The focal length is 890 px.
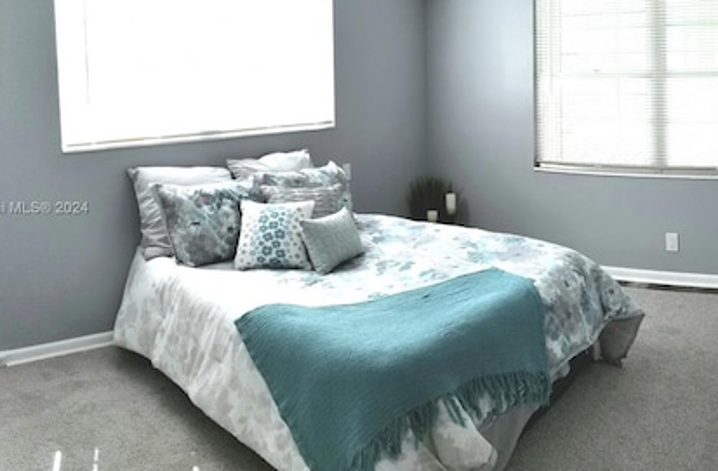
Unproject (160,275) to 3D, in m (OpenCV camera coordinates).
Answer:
(-0.89, 0.18, 4.10)

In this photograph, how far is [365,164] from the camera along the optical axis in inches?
234

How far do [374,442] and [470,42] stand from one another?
13.4 ft

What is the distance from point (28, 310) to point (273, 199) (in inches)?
49.2

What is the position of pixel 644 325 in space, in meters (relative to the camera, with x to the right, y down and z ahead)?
(1.48, 0.47, 4.57)

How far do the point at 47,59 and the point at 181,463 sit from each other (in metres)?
2.08

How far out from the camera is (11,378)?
4.11 m

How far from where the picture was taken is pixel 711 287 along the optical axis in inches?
208

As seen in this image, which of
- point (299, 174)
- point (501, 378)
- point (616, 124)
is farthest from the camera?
point (616, 124)

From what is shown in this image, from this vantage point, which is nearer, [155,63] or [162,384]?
[162,384]

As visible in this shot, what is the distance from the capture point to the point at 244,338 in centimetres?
323

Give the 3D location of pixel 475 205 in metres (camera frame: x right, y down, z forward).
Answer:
(0.82, -0.21, 6.27)

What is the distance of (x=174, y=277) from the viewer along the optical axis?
3994 mm

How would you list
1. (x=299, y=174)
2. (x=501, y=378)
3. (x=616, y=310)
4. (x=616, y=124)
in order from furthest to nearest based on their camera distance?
(x=616, y=124)
(x=299, y=174)
(x=616, y=310)
(x=501, y=378)

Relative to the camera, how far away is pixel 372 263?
13.2 feet

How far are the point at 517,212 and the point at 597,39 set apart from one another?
4.19 feet

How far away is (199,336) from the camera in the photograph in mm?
3584

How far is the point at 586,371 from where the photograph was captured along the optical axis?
13.0 ft

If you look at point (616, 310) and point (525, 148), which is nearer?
point (616, 310)

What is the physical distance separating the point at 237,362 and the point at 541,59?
344 centimetres

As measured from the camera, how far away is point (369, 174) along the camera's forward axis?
236 inches

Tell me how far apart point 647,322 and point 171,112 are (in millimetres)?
2768
